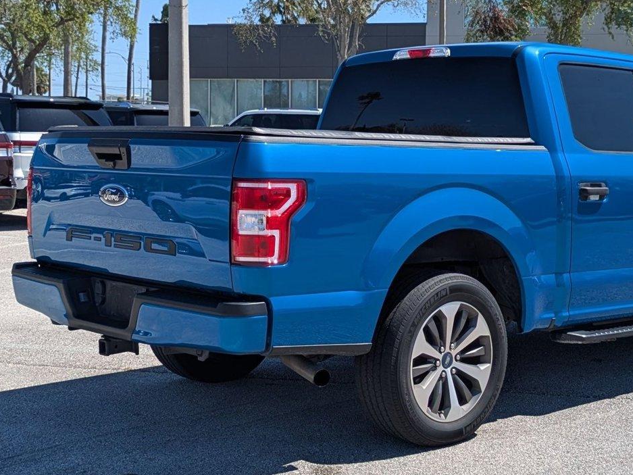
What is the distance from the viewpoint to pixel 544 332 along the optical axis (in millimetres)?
5971

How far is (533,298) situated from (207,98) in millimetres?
42718

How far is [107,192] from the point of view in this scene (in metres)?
4.93

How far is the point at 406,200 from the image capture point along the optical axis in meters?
4.62

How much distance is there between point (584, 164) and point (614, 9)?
25179 mm

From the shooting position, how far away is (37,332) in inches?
308

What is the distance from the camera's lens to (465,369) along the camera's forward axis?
495 cm

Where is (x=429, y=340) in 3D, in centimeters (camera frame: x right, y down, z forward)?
(54, 48, 483)

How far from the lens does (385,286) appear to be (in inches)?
180

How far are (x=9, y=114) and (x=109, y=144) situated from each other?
10364 millimetres

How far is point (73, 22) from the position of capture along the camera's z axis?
35914 mm

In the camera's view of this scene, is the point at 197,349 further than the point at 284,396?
No

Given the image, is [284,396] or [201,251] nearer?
[201,251]

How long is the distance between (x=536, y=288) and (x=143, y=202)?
6.59 ft

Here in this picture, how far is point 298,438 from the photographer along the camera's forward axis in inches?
202

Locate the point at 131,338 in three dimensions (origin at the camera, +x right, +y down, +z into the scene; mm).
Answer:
(-820, 448, 4670)

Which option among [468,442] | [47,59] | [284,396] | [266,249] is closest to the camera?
[266,249]

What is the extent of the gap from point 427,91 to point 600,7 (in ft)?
83.5

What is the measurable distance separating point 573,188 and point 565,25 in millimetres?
25246

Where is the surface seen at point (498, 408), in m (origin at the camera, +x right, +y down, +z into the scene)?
(1.01, 0.95, 5.67)

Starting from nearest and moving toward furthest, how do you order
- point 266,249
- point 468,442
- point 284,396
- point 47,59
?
point 266,249, point 468,442, point 284,396, point 47,59

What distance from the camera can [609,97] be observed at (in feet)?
18.9
